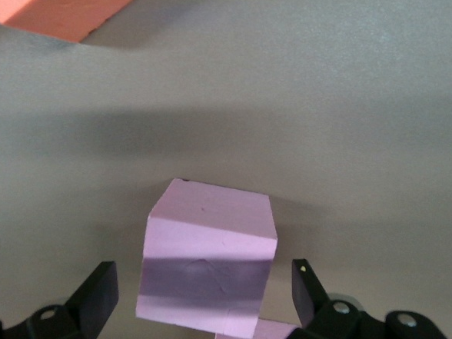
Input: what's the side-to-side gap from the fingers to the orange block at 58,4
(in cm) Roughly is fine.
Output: 7cm left
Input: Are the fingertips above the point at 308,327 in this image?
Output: yes
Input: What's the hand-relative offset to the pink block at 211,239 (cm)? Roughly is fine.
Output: 0cm right, then 2cm up, then 2cm back
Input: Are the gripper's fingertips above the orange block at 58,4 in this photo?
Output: no
